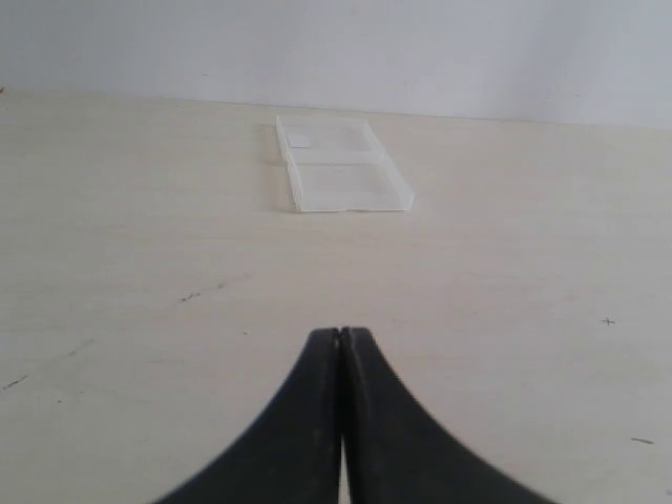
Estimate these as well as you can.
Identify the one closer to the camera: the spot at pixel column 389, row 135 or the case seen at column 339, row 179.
the case seen at column 339, row 179
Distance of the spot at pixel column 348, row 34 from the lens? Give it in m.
0.619 m
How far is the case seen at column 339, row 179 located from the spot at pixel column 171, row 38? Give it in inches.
10.3 in
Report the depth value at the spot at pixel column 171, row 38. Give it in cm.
59.5 cm
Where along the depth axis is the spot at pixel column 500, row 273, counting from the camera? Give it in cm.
43.4 cm
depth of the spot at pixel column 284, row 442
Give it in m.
0.072 m
